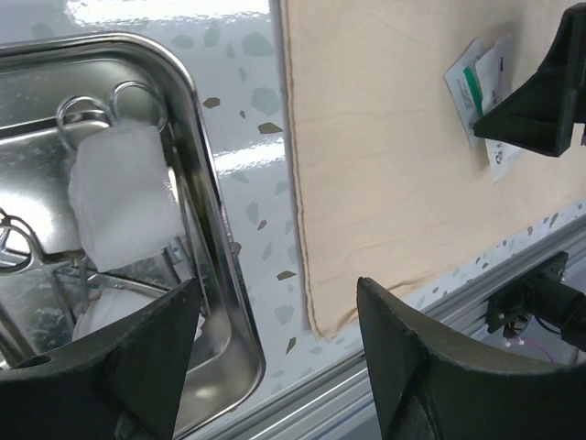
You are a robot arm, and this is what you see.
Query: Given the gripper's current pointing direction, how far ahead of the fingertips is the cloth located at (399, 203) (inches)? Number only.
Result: 6.0
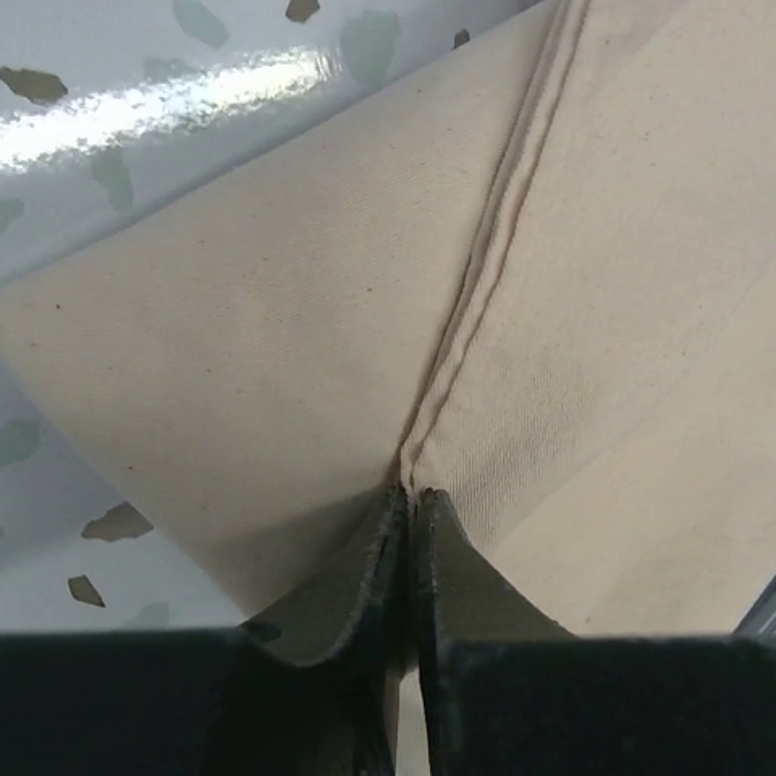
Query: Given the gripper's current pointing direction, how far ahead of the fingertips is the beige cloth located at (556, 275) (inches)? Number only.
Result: 2.4
